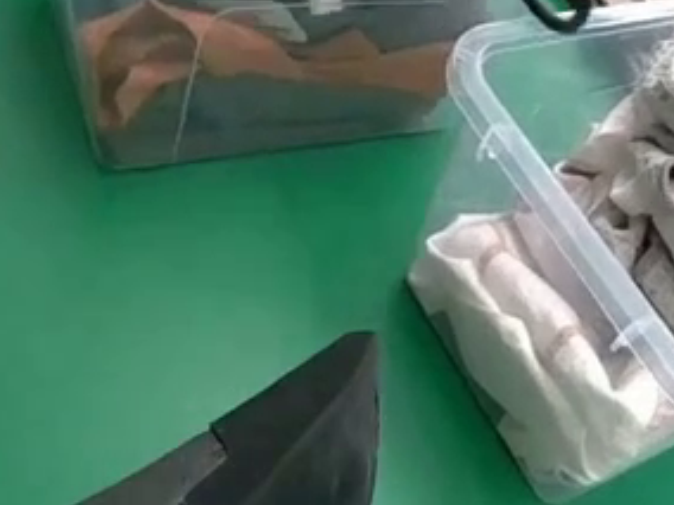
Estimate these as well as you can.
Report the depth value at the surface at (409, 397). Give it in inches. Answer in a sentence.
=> The camera sees the surface at (409, 397) at a depth of 12.9 inches.
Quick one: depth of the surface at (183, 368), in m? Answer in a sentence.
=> Looking through the camera, the surface at (183, 368) is about 0.317 meters away.
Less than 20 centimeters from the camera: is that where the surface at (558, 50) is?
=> no
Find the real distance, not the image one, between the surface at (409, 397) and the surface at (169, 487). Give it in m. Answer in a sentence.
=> In the real scene, the surface at (409, 397) and the surface at (169, 487) are separated by 0.266 meters, point to point.
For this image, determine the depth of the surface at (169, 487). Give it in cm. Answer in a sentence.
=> The estimated depth of the surface at (169, 487) from the camera is 6.8 centimeters.
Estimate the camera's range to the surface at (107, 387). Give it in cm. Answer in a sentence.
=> The distance from the camera to the surface at (107, 387) is 30.6 centimeters.
